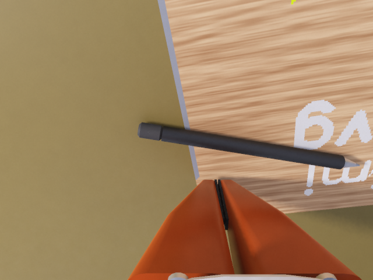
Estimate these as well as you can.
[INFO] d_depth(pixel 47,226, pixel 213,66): 6.0 cm.
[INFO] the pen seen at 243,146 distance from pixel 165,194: 5.4 cm.
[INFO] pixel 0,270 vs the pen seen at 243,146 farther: Pixel 0,270.
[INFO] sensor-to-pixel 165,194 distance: 14.3 cm.
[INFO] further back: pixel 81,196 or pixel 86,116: Pixel 81,196.
